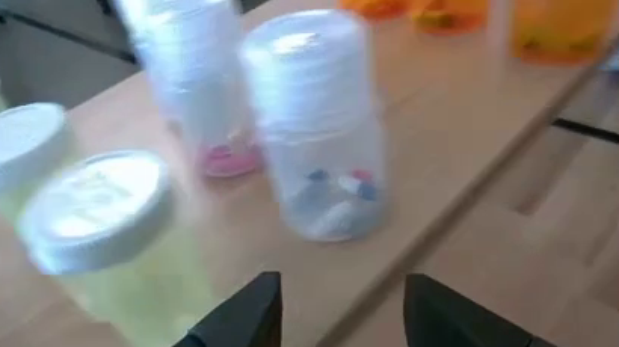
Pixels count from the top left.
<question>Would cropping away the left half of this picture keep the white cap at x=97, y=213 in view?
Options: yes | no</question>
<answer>no</answer>
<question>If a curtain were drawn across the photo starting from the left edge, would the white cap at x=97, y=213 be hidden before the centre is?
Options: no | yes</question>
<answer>yes</answer>
